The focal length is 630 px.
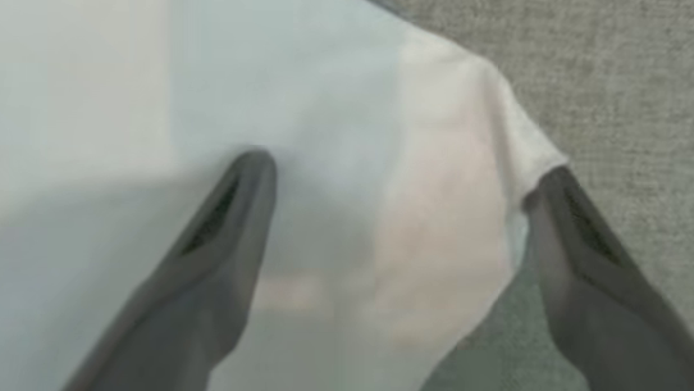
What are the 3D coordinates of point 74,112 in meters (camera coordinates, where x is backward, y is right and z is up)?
(-0.095, -0.041, 0.013)

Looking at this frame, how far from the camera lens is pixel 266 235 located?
9.9 cm

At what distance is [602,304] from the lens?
0.258 ft

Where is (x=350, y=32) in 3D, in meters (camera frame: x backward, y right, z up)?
(-0.097, 0.000, 0.026)

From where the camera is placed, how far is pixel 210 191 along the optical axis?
96mm

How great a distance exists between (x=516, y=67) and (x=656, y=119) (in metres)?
0.03

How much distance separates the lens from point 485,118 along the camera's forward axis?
10.1 centimetres

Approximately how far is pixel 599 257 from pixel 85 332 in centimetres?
7.8

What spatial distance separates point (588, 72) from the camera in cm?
10.3

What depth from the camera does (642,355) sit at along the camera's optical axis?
72 mm

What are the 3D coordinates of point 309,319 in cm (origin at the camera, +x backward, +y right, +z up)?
(-10.8, -0.6, -2.0)

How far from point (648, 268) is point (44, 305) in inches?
3.99

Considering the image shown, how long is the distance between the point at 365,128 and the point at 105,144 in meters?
0.04

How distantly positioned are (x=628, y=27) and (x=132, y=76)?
0.08 metres

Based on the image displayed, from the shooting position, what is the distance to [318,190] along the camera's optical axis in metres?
0.10

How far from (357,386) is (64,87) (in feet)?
0.22

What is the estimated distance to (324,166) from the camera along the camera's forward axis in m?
0.10

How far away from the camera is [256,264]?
0.314ft
